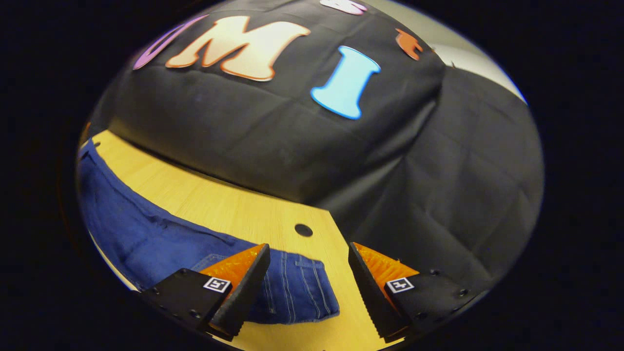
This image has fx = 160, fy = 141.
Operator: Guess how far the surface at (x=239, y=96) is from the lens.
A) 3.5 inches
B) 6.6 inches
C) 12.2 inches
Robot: C) 12.2 inches
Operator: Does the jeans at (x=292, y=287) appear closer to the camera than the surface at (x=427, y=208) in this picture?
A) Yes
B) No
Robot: A) Yes
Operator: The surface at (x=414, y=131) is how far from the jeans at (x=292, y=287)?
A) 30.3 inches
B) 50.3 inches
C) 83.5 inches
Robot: A) 30.3 inches
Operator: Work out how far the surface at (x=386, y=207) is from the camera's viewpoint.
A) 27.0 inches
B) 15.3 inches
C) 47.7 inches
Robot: A) 27.0 inches
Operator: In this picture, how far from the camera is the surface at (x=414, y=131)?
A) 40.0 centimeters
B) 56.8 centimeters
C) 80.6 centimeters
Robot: B) 56.8 centimeters
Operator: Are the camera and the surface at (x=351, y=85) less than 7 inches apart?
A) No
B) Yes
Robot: A) No
